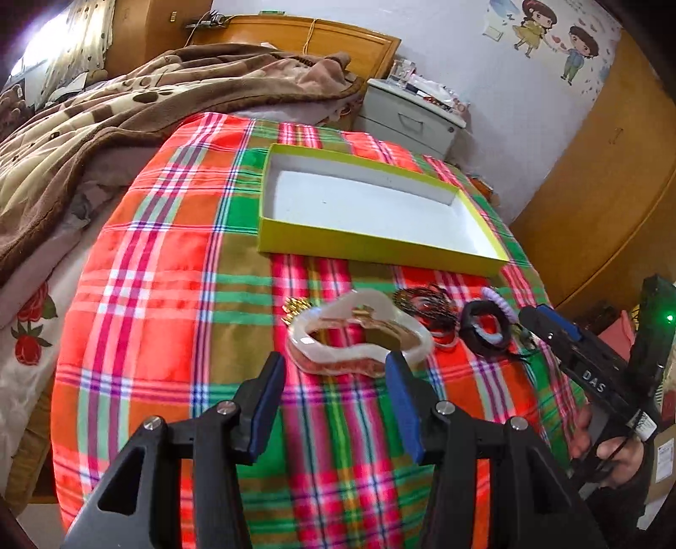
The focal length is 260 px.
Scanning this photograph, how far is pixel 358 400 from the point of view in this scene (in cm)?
15.7

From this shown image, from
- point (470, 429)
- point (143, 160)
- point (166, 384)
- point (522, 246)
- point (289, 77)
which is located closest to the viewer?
point (470, 429)

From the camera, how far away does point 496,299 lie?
21.3cm

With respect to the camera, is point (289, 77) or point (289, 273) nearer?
point (289, 273)

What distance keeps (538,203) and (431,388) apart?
1.515 meters

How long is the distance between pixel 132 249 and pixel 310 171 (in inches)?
8.65

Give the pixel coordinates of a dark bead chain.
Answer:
(426,305)

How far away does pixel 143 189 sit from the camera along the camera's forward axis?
0.208m

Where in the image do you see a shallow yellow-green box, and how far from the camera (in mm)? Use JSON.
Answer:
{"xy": [380, 249], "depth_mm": 222}

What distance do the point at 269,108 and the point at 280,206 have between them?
45.0 centimetres

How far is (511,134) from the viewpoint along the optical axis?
965 millimetres

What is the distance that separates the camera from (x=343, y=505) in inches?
4.45

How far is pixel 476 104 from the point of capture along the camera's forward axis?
0.942 meters

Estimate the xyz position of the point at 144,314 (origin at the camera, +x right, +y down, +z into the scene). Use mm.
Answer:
(-130, 17, 143)

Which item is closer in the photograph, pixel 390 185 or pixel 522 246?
pixel 390 185

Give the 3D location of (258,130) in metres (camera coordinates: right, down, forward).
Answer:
(-0.117, -0.246, 0.334)

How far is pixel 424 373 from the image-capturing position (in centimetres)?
17.8

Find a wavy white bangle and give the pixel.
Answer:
(359, 332)

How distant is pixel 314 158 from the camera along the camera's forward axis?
28.7 centimetres

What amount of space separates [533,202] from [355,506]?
5.260 ft

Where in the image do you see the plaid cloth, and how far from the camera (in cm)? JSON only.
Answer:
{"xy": [168, 296], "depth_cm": 15.7}

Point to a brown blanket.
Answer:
[106,126]
